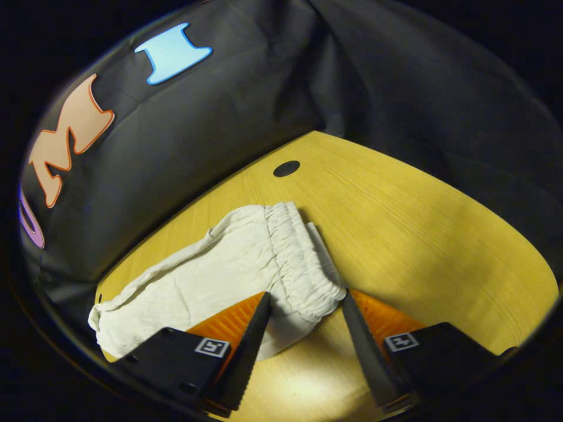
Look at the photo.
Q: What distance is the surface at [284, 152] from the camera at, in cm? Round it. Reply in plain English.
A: From where the picture was taken, the surface at [284, 152] is about 42 cm away.
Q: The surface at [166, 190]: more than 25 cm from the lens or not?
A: Yes
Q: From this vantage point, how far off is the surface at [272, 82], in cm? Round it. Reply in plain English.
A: In camera coordinates, the surface at [272, 82] has a depth of 34 cm.
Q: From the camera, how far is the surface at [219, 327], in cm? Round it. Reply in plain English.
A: The estimated depth of the surface at [219, 327] from the camera is 8 cm.
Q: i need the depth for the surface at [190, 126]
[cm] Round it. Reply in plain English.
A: Relative to the camera, the surface at [190, 126] sits at a depth of 34 cm.
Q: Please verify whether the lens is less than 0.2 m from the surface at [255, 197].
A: No
